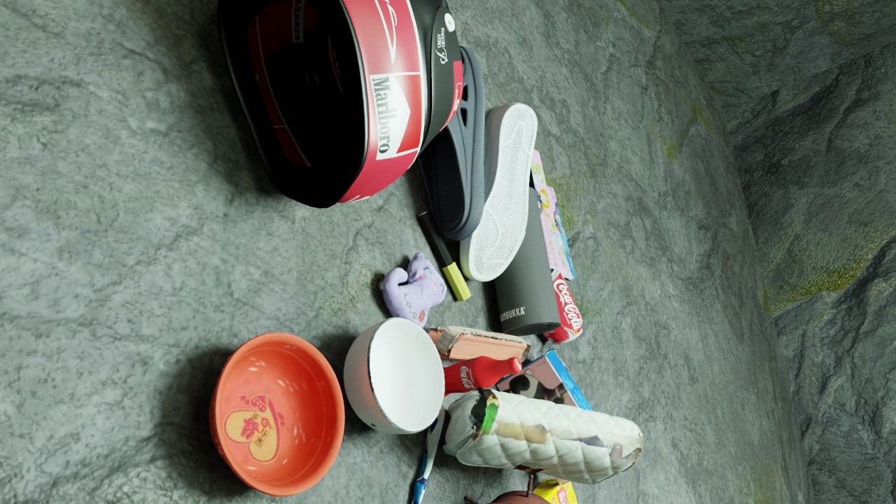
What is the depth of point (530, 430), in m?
0.676
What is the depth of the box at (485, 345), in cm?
81.6
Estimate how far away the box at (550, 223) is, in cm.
109.5
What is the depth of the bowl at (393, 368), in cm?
64.2
